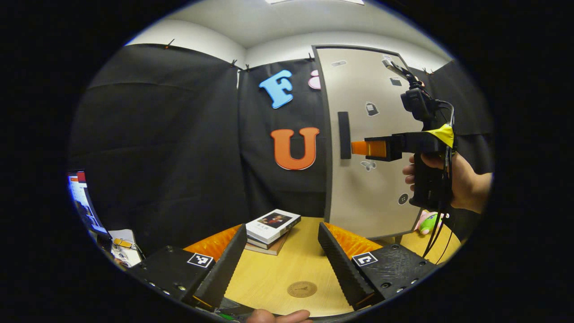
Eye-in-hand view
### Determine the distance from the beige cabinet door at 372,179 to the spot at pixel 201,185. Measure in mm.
My estimate is 817 millimeters.

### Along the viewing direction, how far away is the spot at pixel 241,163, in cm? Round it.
About 97 centimeters from the camera.

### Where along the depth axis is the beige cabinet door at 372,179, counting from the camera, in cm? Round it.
Roughly 36 centimeters from the viewpoint.

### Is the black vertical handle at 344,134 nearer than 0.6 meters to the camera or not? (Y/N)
Y

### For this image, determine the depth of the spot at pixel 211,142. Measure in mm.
Its depth is about 765 millimeters.

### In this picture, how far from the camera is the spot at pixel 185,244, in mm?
It's about 560 millimeters away.

